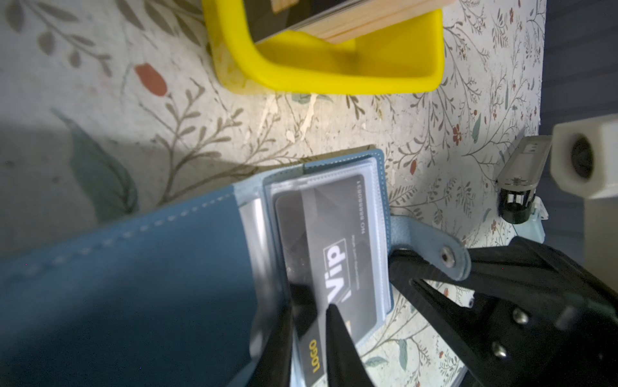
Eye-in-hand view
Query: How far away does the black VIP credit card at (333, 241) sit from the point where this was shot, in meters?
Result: 0.099
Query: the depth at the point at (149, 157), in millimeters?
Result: 68
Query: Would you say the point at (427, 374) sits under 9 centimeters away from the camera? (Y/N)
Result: N
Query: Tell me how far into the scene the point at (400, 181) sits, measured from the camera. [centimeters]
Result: 15.2
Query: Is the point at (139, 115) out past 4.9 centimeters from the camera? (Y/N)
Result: Y
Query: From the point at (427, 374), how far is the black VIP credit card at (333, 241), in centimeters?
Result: 19.4
